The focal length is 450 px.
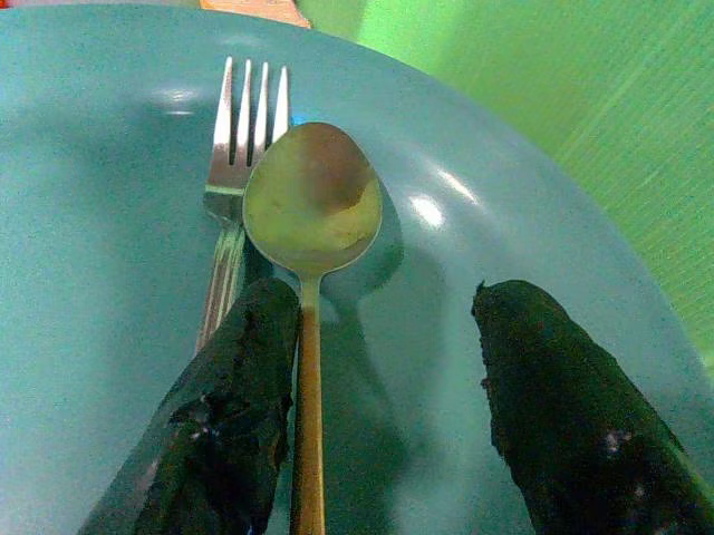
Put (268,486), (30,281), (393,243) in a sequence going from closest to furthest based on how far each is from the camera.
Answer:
(268,486)
(30,281)
(393,243)

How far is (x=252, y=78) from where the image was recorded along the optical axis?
0.14m

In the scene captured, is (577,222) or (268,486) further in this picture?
(577,222)

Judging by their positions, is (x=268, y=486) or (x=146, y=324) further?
(x=146, y=324)

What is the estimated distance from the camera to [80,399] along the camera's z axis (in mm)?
96

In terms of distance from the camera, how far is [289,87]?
5.62 inches

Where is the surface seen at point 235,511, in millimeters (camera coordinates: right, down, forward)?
(-17, 35, 64)

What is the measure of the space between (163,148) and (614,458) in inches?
5.19

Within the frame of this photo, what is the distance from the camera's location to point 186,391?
67 millimetres

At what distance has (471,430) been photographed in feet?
0.35

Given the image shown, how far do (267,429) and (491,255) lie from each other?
0.288 feet

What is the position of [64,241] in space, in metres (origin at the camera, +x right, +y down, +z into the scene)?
(-0.074, -0.006, 0.113)

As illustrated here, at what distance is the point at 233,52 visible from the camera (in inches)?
5.53

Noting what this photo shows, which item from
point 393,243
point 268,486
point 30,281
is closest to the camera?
point 268,486

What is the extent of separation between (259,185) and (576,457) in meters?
0.09

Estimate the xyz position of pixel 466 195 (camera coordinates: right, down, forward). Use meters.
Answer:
(0.034, -0.021, 0.139)

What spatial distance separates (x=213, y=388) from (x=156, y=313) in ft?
0.17

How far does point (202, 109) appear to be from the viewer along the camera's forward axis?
138mm

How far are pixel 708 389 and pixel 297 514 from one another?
9.9cm

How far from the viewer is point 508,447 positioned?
8.2 centimetres

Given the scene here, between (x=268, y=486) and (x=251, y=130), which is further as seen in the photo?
(x=251, y=130)

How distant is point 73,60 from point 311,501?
13.0 cm

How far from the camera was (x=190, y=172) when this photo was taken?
0.13 metres
